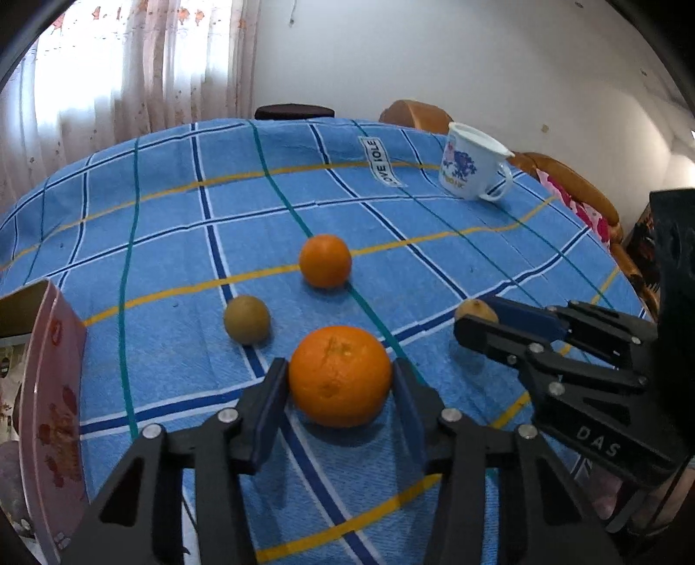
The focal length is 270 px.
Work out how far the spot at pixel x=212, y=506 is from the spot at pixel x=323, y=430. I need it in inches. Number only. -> 3.1
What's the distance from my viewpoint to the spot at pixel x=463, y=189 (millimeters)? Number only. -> 333
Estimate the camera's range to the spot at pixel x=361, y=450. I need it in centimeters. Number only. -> 11.0
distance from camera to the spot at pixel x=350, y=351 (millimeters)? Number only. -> 106
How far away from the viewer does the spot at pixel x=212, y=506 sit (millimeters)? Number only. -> 41
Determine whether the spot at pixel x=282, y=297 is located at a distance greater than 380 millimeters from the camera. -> nope
